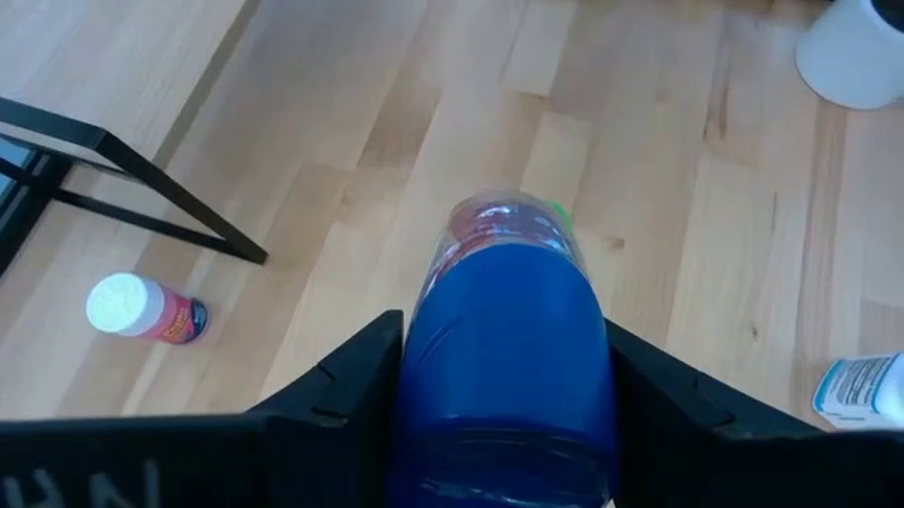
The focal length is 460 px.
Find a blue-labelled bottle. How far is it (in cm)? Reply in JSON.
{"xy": [510, 352], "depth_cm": 7.5}
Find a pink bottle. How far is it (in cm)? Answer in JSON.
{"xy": [141, 306], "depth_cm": 28.5}
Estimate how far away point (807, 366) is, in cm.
34.7
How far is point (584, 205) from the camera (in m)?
0.382
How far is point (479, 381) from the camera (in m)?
0.072
